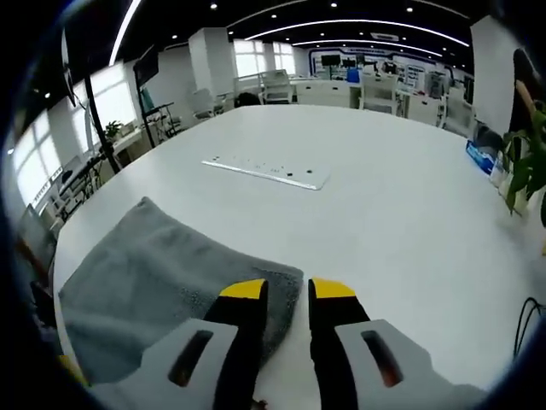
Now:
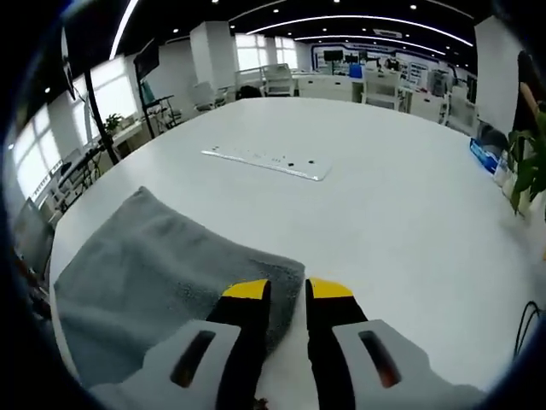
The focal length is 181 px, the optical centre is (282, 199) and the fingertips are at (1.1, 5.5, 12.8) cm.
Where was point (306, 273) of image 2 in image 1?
[304, 279]
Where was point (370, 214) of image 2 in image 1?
[366, 222]
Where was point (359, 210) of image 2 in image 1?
[355, 218]
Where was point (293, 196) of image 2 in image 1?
[292, 206]
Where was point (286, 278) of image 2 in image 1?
[286, 284]
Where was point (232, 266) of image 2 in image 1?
[236, 275]
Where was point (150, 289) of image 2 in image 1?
[157, 298]
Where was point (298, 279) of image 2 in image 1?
[297, 285]
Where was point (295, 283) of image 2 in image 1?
[294, 288]
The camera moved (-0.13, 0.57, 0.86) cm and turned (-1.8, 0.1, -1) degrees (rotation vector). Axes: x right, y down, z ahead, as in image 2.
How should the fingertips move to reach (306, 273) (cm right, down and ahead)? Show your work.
Same point in image 1: (304, 279)
Lens distortion: small
Without the rotation = (304, 279) rotated by (1.8, -0.1, 1) degrees = (302, 273)
Shift in x = 302 - 306 = -4 px, too small to triangulate
Depth ≈ 14.9 cm
Right of the camera ≈ 2.1 cm
Down from the camera ≈ 6.6 cm
From the fingertips = (right, down, depth) - fingertips = (2.1, 6.6, 14.9) - (1.1, 5.5, 12.8) = (1.0, 1.1, 2.1) cm
Between the fingers? no
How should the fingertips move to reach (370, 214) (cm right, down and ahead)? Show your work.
Same point in image 1: (366, 222)
Lens distortion: small
Without the rotation = (366, 222) rotated by (1.8, -0.1, 1) degrees = (365, 218)
Shift in x = 365 - 370 = -5 px, too small to triangulate
Depth ≈ 19.1 cm
Right of the camera ≈ 10.2 cm
Down from the camera ≈ 1.8 cm
From the fingertips = (right, down, depth) - fingertips = (10.2, 1.8, 19.1) - (1.1, 5.5, 12.8) = (9.1, -3.7, 6.3) cm
Between the fingers? no
